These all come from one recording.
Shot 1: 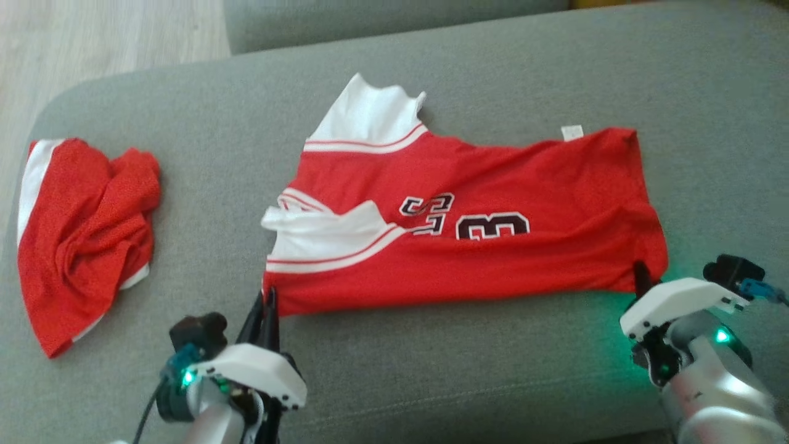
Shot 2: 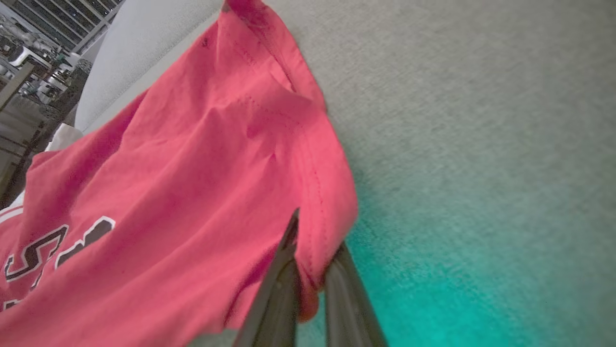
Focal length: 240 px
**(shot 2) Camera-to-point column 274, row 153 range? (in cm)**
12.4 centimetres

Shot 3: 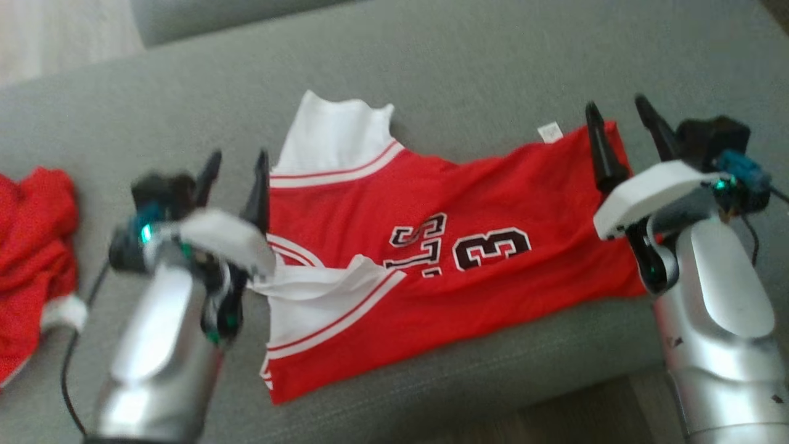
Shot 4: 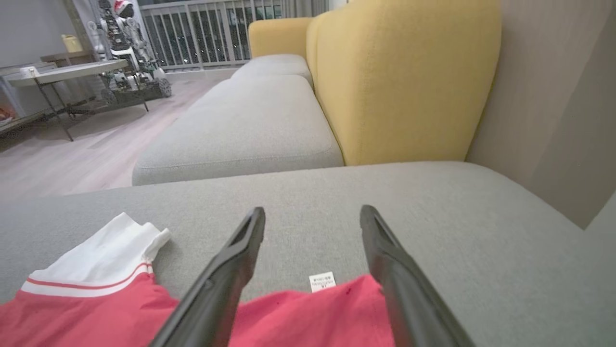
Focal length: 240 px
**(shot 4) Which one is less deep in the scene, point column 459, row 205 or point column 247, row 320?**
Point column 247, row 320

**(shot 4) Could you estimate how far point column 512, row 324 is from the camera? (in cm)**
20.7 centimetres

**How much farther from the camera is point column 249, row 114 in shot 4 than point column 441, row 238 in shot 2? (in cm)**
68.1 centimetres

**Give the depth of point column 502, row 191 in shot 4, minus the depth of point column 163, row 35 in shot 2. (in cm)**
-8.3 centimetres

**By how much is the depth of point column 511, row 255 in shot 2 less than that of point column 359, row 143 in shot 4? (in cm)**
50.5 centimetres

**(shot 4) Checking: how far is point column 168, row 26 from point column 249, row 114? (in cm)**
358.1 centimetres

